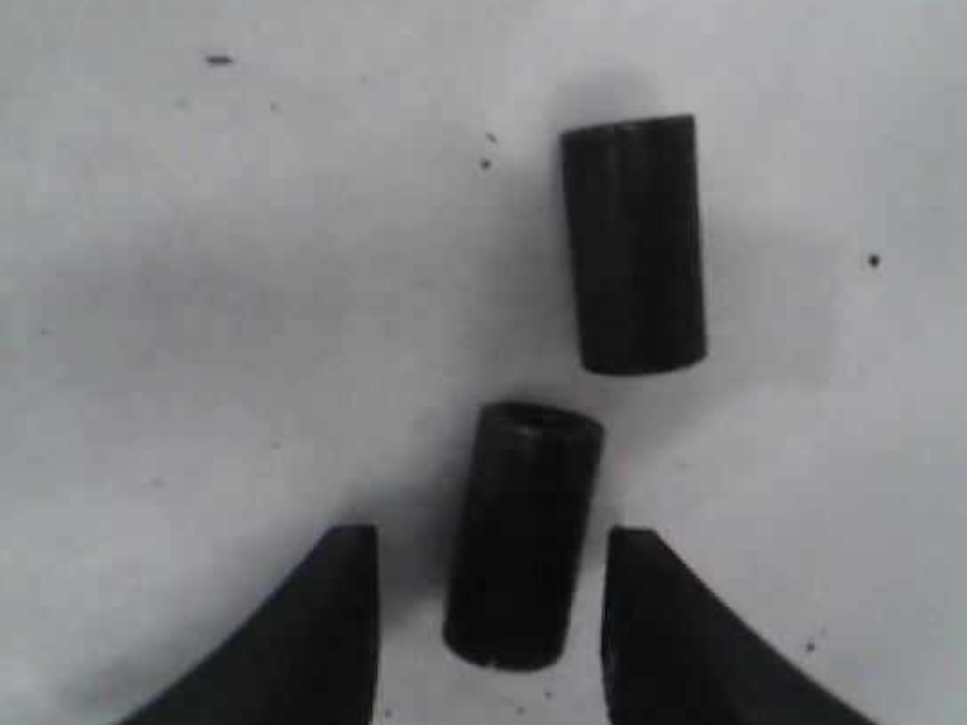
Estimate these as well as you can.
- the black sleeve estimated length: 37 millimeters.
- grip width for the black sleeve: 17 millimeters.
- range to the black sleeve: 117 millimeters.
